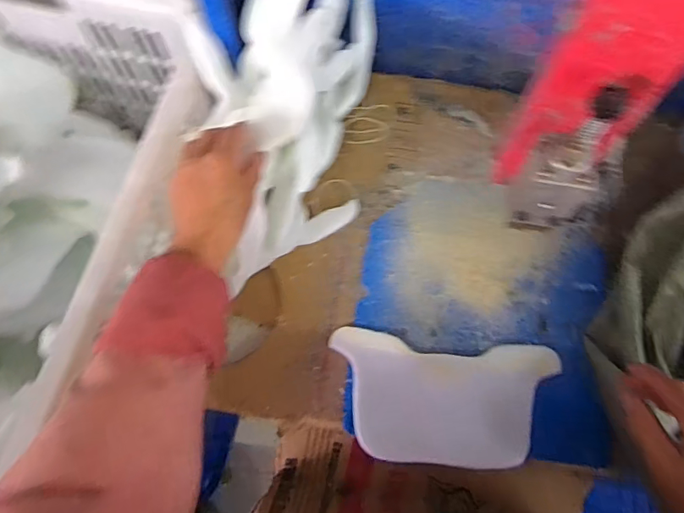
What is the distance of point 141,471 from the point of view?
331 mm

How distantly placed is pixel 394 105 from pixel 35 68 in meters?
0.58

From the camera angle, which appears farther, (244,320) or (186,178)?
(244,320)

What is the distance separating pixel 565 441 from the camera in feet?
1.90

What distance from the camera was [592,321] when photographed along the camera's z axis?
1.870ft

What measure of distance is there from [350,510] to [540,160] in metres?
0.42

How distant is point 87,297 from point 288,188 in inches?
9.38

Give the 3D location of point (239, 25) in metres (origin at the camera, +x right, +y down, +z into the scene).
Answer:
(-0.116, -0.262, 0.554)

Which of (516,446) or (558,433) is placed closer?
(516,446)

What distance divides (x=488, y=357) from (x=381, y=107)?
36.7 centimetres

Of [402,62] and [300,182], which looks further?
[402,62]

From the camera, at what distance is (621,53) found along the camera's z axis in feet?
0.76

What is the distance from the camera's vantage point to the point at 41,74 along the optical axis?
2.597ft

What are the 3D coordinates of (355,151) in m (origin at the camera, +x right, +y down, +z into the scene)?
(0.019, -0.145, 0.666)

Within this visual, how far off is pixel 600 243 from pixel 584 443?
25.1cm

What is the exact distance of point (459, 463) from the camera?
49.2cm

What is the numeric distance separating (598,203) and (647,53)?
0.43 m

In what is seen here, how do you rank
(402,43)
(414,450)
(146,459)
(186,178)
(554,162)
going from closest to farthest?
(554,162), (146,459), (186,178), (414,450), (402,43)

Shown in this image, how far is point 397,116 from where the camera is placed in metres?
0.68

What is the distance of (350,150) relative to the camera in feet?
2.19

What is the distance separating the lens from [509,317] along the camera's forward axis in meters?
0.57

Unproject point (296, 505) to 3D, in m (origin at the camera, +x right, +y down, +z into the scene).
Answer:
(-0.048, 0.270, 0.526)

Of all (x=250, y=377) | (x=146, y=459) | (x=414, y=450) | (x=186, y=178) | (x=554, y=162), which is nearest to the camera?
(x=554, y=162)
